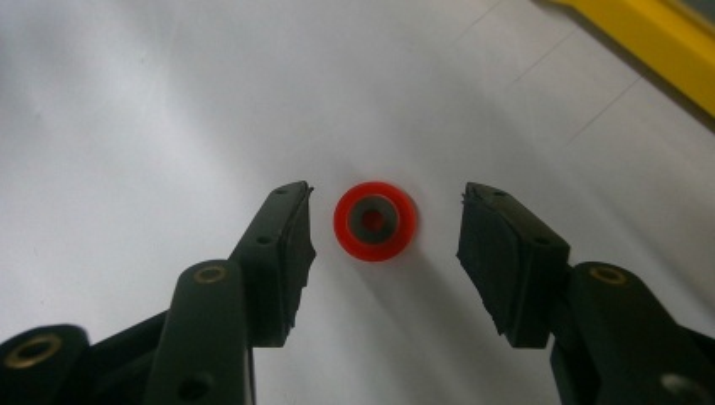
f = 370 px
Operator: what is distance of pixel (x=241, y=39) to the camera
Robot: 16.4 centimetres
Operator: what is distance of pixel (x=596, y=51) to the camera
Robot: 14.2 centimetres
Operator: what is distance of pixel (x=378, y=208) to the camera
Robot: 13.3 centimetres
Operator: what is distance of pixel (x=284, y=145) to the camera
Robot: 15.0 centimetres
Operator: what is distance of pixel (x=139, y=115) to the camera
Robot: 16.2 centimetres
